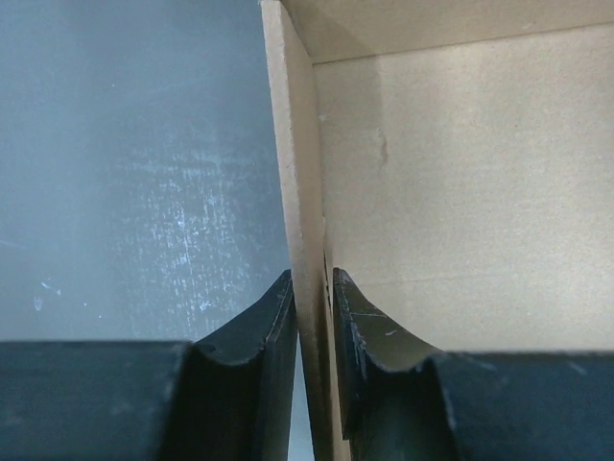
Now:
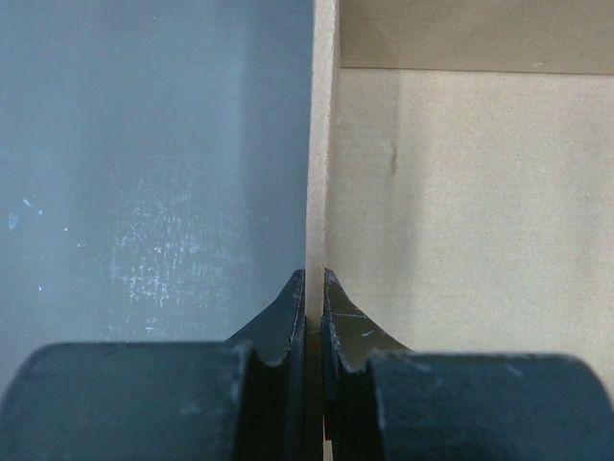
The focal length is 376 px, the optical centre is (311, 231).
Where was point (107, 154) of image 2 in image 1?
[104, 229]
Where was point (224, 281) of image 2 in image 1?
hidden
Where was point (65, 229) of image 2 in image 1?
[85, 304]
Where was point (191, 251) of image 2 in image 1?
[202, 308]
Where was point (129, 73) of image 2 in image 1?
[103, 146]
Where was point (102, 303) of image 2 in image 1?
hidden
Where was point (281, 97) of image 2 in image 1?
[258, 144]
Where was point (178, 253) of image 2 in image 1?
[191, 311]
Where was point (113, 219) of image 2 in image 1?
[125, 289]
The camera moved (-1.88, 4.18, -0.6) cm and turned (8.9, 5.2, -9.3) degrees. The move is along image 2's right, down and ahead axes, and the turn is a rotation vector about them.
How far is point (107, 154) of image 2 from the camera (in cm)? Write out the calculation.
Match in image 1: (104, 229)
Lens distortion: small
Without the rotation = (104, 229) rotated by (-8.9, -5.2, 9.3) degrees = (55, 251)
Disparity in y = 251 − 154 = 97 px
Pixels from centre = 251 − 231 = 20 px
Depth = (focal length × move down − pixels from centre × move ahead) ÷ disparity = (376 × 4.18 − 20 × (-0.6)) ÷ 97 = (1571.68 − (-12)) ÷ 97 = 1583.68 ÷ 97 = 16.3 cm
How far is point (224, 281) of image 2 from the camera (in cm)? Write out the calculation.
Match in image 1: hidden, so can't triangulate
Depth ≈ 16.3 cm
